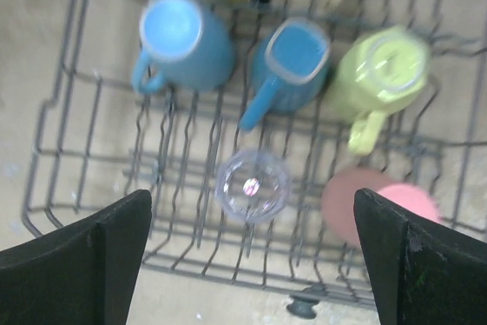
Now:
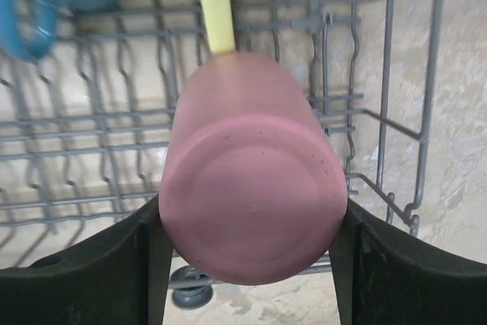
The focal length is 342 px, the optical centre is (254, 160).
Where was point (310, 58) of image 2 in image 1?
[405, 173]
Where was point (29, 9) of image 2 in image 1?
[241, 101]
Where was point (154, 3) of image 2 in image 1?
[315, 117]
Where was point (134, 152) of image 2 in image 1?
[269, 205]
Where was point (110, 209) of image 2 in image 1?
[236, 242]
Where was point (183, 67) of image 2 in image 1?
[320, 157]
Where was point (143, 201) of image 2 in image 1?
[262, 242]
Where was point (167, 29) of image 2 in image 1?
[318, 132]
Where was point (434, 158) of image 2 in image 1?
hidden
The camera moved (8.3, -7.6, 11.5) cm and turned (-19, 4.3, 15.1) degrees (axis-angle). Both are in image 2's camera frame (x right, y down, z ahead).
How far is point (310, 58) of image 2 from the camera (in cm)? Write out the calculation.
Same point in image 1: (405, 173)
Lens distortion: small
Corrected for the turn = (405, 173) rotated by (19, -4.3, -15.1) degrees = (366, 20)
Disparity in x = 366 - 310 = 56 px
Pixels from centre = 366 - 254 = 112 px
Depth = (focal length * move right - pixels from centre * move ahead) / disparity = (342 * 8.3 - 112 * 11.5) / 56 = (2838.6 - 1288) / 56 = 1550.6 / 56 = 27.7 cm
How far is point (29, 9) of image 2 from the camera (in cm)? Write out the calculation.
Same point in image 1: (241, 101)
Lens distortion: too large to triangulate
Depth: about 23.9 cm
